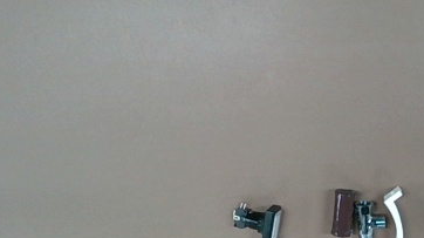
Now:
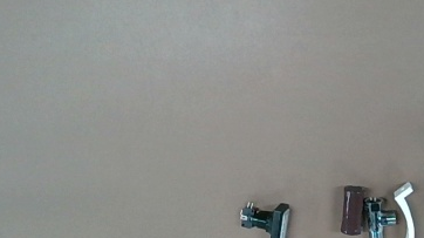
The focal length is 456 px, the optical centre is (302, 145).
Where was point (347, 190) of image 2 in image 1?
[338, 193]
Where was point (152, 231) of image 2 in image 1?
[147, 229]
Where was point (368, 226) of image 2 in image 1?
[358, 229]
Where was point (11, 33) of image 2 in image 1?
[15, 33]
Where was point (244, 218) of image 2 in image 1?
[236, 219]
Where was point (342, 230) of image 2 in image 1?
[333, 232]
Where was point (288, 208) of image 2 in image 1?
[280, 209]
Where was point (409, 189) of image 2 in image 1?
[398, 193]
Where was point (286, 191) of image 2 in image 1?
[278, 193]
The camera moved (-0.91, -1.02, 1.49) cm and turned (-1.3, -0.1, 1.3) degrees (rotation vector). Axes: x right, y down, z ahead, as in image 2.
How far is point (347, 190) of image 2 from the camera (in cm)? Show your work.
Match in image 1: (338, 193)
Lens distortion: small
Corrected for the turn = (338, 193) rotated by (1.3, 0.1, -1.3) degrees = (340, 182)
Parallax in y = 182 - 190 = -8 px, too small to triangulate
Depth by eye ≈ 59.8 cm
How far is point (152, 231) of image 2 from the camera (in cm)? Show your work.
Match in image 1: (147, 229)
Lens distortion: small
Corrected for the turn = (147, 229) rotated by (1.3, 0.1, -1.3) degrees = (150, 222)
Parallax in y = 222 - 231 = -9 px, too small to triangulate
Depth by eye ≈ 64.8 cm
